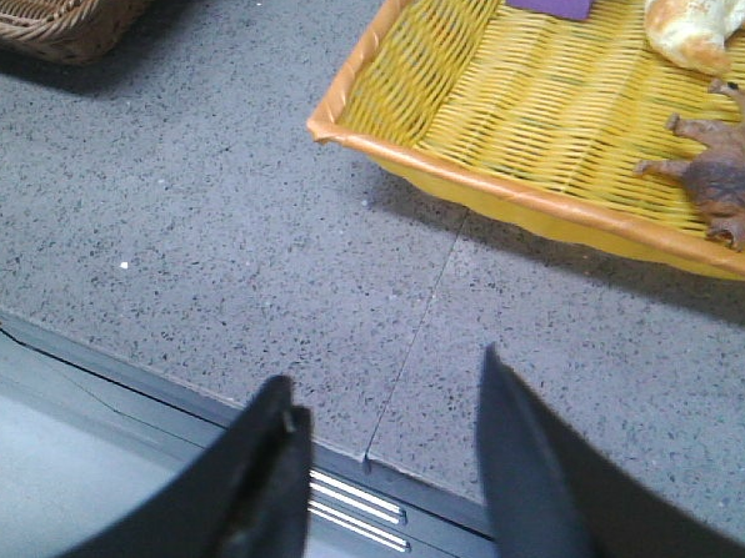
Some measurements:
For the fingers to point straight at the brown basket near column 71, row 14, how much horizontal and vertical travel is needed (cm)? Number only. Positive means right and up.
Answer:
(-19.6, 7.1)
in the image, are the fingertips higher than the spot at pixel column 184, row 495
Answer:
yes
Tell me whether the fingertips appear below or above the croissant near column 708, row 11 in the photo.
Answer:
below
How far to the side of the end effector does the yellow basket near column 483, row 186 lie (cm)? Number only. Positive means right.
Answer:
4.4
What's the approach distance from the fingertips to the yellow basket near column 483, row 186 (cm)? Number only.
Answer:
18.1
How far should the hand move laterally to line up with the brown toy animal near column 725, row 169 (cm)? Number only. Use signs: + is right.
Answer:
17.5
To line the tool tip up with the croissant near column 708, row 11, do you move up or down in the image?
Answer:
up
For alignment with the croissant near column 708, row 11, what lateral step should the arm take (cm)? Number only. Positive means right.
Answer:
19.8
